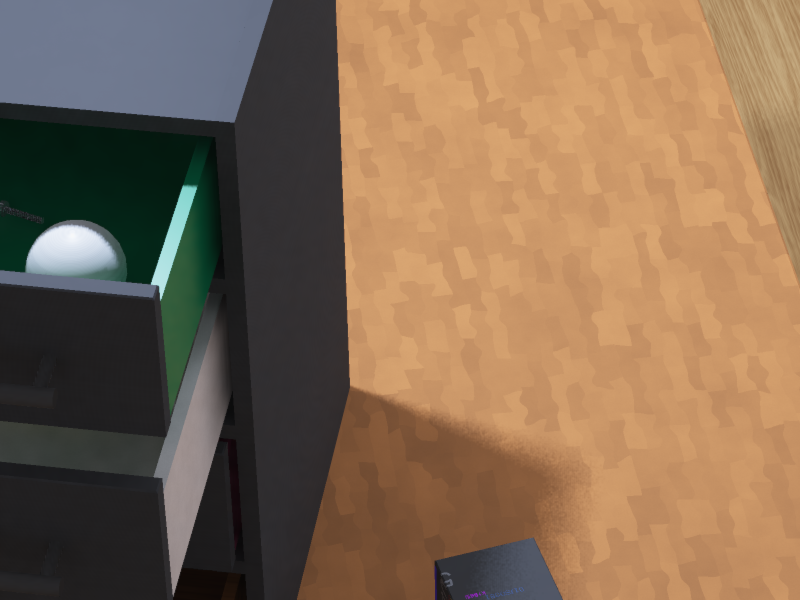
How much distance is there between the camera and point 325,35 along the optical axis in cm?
215.3

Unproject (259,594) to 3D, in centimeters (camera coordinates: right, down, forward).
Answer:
(-8.7, 18.3, 212.0)

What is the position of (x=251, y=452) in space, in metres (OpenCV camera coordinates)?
(-0.089, 0.091, 2.039)

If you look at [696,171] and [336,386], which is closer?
[336,386]

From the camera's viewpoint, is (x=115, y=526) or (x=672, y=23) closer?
(x=115, y=526)

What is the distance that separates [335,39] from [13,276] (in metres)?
0.455

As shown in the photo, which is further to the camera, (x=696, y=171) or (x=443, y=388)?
(x=696, y=171)

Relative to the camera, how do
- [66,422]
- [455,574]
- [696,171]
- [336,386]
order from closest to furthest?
[66,422], [455,574], [336,386], [696,171]

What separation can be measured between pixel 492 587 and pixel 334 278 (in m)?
0.261

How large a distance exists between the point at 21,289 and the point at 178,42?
0.207 m

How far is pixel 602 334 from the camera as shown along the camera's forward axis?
96.17 inches

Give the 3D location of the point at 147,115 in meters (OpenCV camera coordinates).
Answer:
(-0.139, -0.102, 1.878)

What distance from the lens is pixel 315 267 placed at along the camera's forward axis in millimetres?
2200

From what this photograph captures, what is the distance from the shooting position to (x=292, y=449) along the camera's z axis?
217.7cm

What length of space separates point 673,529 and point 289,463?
11.35 inches

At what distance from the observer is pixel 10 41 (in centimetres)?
193.0

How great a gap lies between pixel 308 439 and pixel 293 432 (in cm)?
6.5

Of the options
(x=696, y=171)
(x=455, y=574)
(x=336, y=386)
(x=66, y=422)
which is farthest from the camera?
(x=696, y=171)

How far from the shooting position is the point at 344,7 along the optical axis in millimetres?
2741

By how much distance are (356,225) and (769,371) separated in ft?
1.107

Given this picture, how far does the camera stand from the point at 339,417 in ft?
7.771

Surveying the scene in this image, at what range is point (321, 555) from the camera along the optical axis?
2.283m

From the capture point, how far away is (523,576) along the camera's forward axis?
84.79 inches
